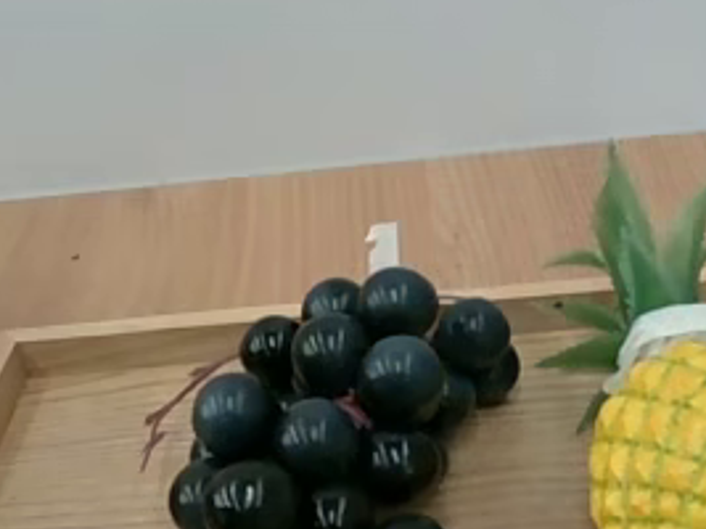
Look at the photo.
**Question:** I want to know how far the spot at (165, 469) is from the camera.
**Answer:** about 311 mm

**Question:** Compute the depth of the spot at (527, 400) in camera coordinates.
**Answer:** about 315 mm

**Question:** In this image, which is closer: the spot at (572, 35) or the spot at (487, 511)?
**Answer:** the spot at (487, 511)

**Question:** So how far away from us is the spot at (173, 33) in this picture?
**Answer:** about 459 mm

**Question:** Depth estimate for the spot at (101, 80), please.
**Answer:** about 470 mm

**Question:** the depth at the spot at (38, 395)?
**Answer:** about 351 mm

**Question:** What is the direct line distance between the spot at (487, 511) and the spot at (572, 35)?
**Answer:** about 251 mm

